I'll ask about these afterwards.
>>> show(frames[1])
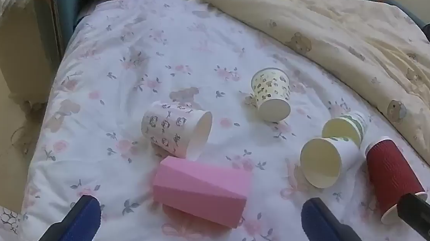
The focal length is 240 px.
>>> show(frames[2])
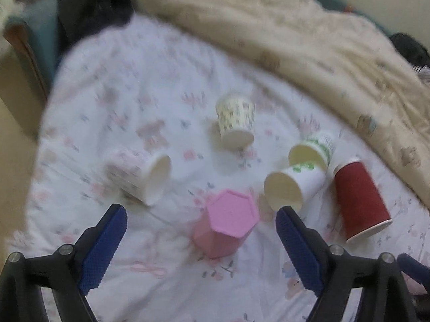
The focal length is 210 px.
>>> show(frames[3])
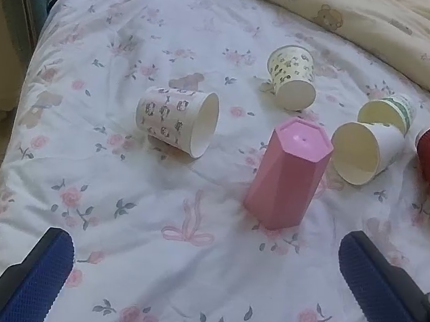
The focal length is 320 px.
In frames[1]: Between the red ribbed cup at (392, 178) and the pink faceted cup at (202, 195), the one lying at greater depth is the red ribbed cup.
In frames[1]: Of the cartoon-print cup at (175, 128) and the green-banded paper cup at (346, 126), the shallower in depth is the cartoon-print cup.
